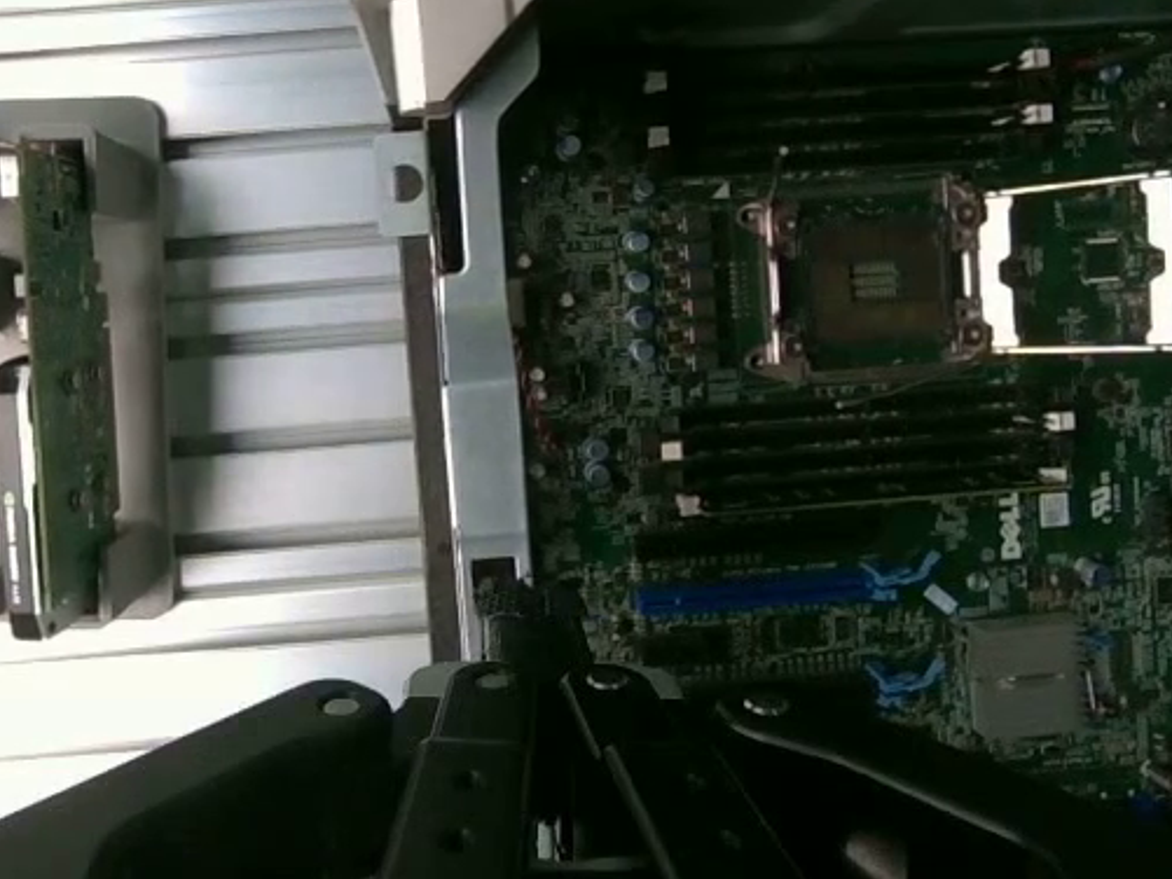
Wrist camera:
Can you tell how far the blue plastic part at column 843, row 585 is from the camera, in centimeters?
35.3
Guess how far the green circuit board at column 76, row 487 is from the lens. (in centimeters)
31.2
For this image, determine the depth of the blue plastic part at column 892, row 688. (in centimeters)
34.8
